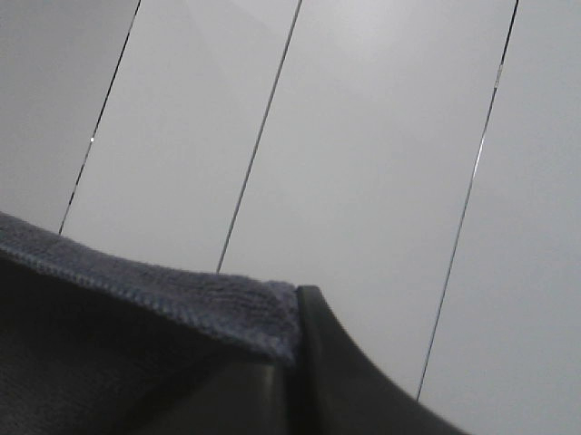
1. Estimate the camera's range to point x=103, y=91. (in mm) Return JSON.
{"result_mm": 713}
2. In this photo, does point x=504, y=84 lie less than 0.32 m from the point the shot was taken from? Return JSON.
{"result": false}
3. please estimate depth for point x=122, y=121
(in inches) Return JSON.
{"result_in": 27.6}
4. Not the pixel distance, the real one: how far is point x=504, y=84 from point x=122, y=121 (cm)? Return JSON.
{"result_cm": 55.4}
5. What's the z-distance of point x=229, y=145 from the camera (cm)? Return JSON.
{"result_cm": 67.4}
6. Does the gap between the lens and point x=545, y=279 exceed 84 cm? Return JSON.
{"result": false}
